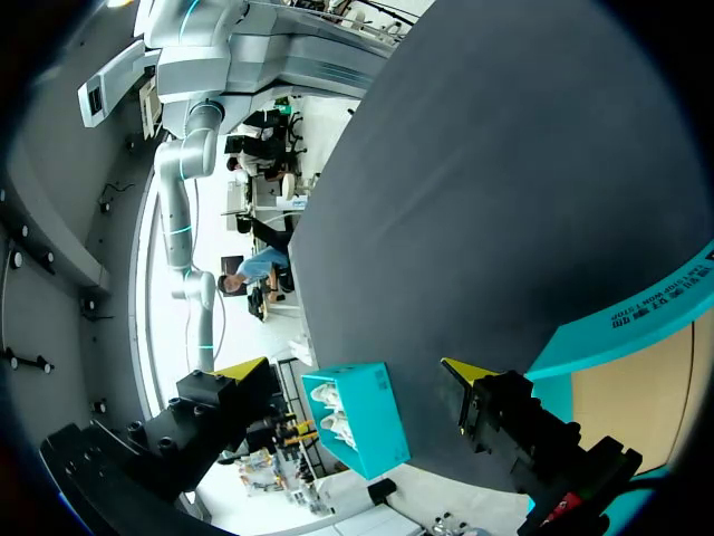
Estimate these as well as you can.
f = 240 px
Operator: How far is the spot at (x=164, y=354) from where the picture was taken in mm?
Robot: 2331 mm.
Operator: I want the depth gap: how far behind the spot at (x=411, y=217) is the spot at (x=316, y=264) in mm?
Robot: 470 mm.
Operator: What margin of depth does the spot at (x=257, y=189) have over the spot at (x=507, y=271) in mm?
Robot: 2902 mm.
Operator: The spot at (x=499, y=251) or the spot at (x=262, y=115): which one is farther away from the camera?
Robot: My answer is the spot at (x=262, y=115).
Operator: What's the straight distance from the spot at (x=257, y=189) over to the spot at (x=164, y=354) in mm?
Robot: Somewhere around 2791 mm.
